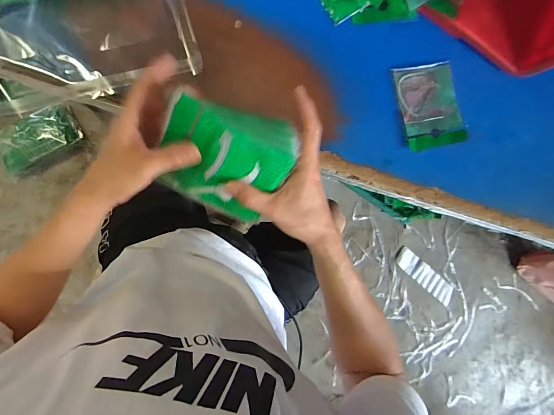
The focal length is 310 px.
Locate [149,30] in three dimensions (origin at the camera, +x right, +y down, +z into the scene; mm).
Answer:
(-172, -239, 402)

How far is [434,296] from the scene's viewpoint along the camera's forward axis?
138.9cm

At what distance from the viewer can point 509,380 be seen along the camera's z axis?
4.514 ft

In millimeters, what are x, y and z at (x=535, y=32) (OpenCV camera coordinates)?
(410, -281, 548)

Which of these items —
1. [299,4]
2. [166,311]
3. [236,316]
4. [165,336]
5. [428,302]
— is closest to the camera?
[165,336]

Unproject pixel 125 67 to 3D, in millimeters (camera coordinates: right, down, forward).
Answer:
(-208, -191, 403)

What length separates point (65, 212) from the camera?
30.3cm

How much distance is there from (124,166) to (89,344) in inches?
6.72

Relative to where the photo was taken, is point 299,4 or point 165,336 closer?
point 165,336

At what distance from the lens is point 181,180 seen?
34.4 cm

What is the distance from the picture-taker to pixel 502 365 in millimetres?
1367

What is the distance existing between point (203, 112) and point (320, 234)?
184 mm

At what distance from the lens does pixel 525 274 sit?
1508mm

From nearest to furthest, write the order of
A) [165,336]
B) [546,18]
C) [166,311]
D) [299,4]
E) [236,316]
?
[165,336], [166,311], [236,316], [299,4], [546,18]

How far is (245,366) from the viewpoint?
12.40 inches

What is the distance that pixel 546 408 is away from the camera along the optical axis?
1370mm

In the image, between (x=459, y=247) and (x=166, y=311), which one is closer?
(x=166, y=311)

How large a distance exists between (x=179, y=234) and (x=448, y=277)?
1265mm

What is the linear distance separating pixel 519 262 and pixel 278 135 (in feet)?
5.285

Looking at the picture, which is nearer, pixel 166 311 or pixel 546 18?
pixel 166 311

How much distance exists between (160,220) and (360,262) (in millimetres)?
894

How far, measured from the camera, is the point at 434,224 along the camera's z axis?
4.517 feet

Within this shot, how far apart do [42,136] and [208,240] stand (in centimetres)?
81.3
